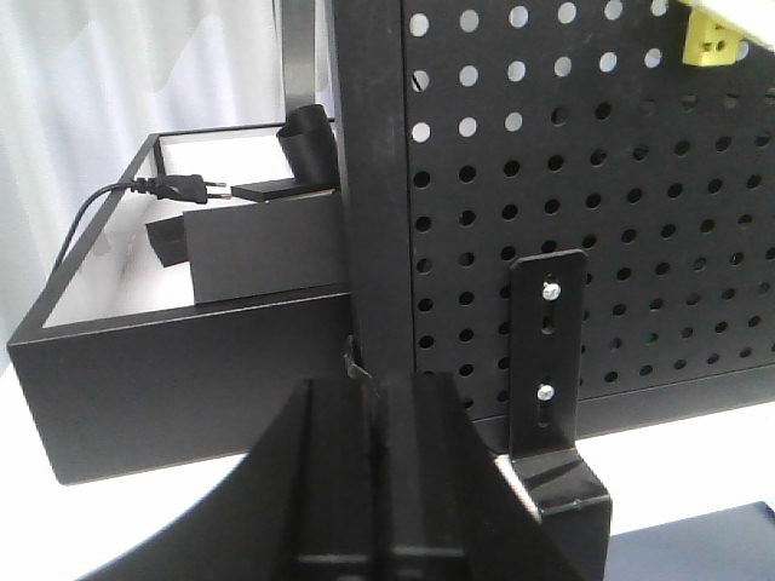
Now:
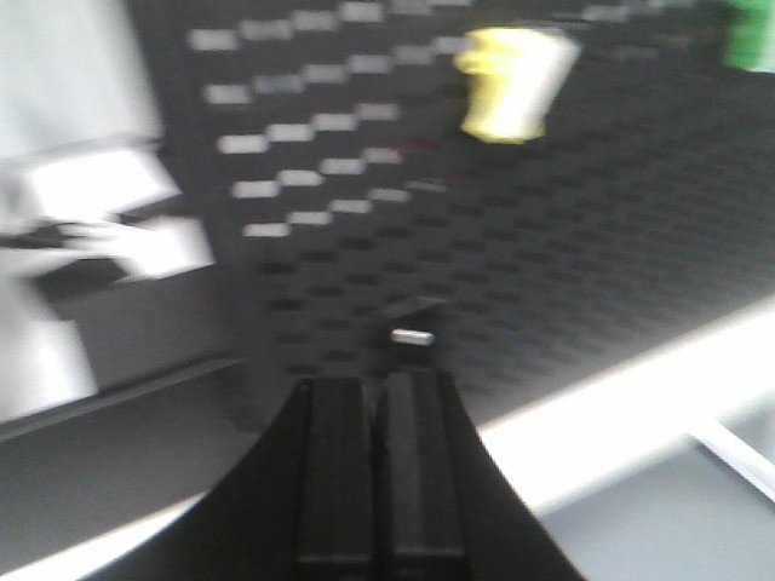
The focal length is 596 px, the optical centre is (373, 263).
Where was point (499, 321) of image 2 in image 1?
[642, 292]
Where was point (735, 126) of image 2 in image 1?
out of view
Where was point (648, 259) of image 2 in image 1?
out of view
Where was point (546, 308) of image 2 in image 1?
[700, 287]
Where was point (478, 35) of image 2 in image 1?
out of view
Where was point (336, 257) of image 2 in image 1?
[473, 177]
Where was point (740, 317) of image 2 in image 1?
out of view
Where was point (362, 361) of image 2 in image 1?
[481, 309]
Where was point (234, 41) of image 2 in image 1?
out of view
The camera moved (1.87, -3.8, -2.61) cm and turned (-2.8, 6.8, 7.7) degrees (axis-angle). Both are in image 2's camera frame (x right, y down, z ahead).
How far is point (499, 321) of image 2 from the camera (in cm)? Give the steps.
Same point in image 1: (642, 292)
Lens distortion: small
With the camera's turn undone = (642, 292) rotated by (2.8, -6.8, -7.7) degrees = (561, 232)
Disparity in y = 232 - 321 = -89 px
Pixels from centre = 232 - 263 = -31 px
Depth = (focal length * move down - pixels from centre * move ahead) / disparity = (596 * (-3.8) - (-31) * (-2.61)) / (-89) = (-2264.8 - 80.91) / (-89) = -2345.71 / (-89) = 26.4 cm
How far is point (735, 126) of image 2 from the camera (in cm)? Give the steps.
Same point in image 1: out of view, so can't triangulate
Depth by eye ≈ 26.9 cm
